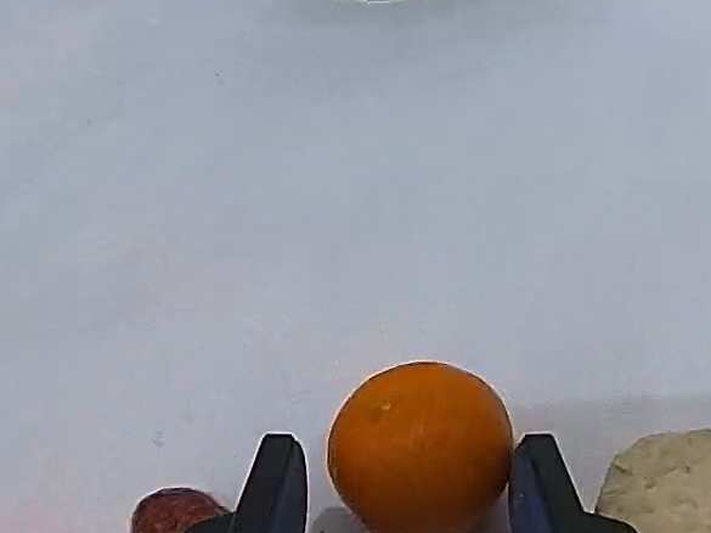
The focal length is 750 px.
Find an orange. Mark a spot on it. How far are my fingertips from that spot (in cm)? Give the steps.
Where the fingertips would meet: pixel (399, 477), depth ≈ 12.9 cm
Orange: pixel (419, 447), depth ≈ 11.4 cm
Ahead = object depth - fingertip depth = 11.4 - 12.9 = -1.5 cm
Right of the fingertips ≈ 0.3 cm
Down from the fingertips ≈ -0.9 cm
Straight-line distance = sqrt(ahead^2 + right^2 + down^2) = sqrt((-1.5)^2 + 0.3^2 + (-0.9)^2) = 1.8 cm
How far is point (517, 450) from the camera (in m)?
0.119
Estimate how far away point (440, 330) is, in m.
0.162
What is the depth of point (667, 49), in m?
0.216
